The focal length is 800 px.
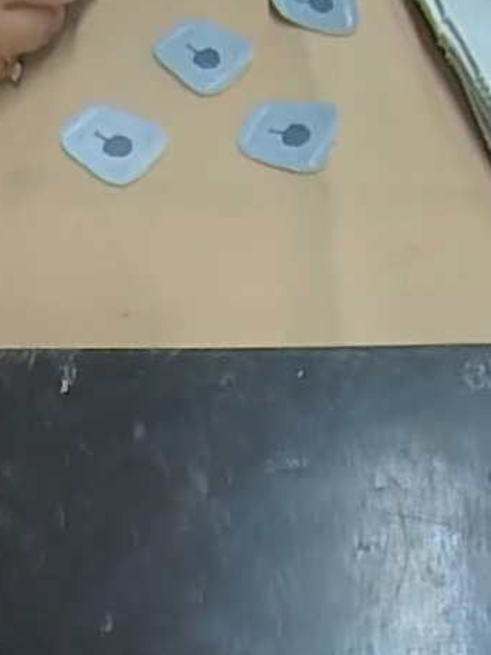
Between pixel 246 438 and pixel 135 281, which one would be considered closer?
pixel 246 438

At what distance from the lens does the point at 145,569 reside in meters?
0.225

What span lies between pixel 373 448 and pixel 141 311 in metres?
0.104

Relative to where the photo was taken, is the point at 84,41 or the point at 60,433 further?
the point at 84,41

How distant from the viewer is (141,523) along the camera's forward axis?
0.233 meters

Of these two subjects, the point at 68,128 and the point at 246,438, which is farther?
the point at 68,128

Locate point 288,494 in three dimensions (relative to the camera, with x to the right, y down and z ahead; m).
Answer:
(0.013, 0.050, 0.237)

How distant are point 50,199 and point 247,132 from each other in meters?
0.082

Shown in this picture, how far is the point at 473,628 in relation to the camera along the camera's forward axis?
21.5 cm

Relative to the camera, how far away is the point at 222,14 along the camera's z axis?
1.197ft

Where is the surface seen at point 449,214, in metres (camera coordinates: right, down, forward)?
(0.080, -0.044, 0.316)

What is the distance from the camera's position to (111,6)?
1.227ft

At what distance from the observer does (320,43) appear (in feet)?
1.165

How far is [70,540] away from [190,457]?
0.141 ft

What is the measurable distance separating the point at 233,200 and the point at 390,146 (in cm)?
6.8

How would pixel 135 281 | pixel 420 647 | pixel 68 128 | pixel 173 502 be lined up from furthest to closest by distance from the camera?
pixel 68 128 → pixel 135 281 → pixel 173 502 → pixel 420 647

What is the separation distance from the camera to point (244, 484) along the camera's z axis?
0.785 ft

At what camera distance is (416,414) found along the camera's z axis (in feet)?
0.813

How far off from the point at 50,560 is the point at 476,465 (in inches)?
5.13

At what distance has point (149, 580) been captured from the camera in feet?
0.733

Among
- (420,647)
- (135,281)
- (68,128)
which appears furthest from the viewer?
(68,128)

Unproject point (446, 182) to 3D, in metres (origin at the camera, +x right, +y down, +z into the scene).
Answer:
(0.080, -0.057, 0.321)

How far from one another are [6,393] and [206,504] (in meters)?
0.073
